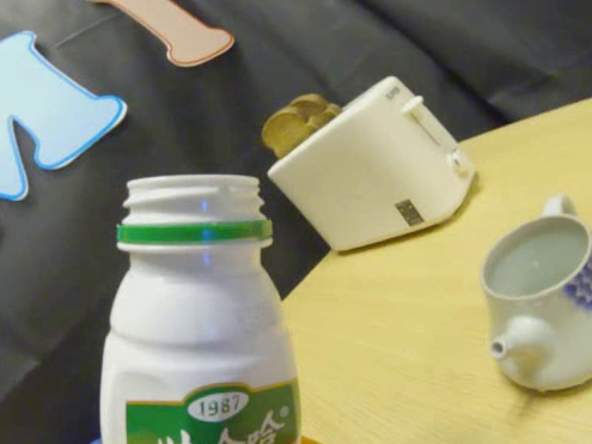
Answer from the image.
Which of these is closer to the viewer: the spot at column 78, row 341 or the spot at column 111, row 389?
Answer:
The spot at column 111, row 389
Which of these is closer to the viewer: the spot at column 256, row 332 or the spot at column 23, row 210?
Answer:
The spot at column 256, row 332
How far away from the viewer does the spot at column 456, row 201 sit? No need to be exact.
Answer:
Roughly 16 inches
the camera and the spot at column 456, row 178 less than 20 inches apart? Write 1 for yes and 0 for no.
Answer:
1
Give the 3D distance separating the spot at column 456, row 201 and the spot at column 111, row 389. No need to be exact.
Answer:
Roughly 16 inches
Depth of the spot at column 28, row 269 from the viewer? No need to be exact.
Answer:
Roughly 16 inches
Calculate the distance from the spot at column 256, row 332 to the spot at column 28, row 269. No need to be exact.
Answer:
Roughly 19 inches
